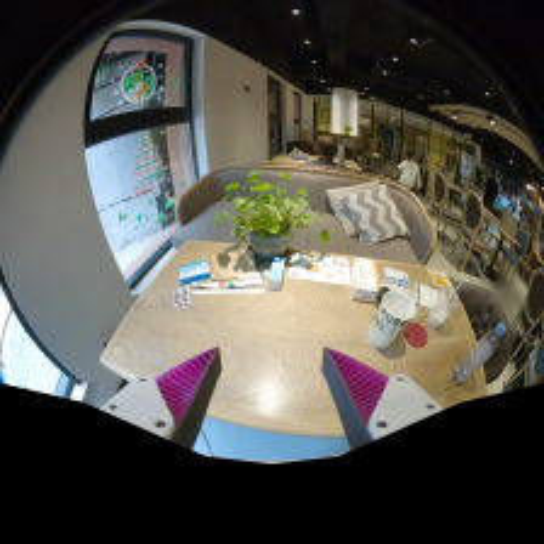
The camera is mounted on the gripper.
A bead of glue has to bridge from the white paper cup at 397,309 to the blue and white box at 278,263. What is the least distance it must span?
28.5 centimeters.
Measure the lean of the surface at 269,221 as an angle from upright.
18°.
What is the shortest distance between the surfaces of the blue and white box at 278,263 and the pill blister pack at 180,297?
24.0 centimeters.
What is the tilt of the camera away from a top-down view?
50°.
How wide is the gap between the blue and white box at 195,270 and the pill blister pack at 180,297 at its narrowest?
1.5 centimeters.
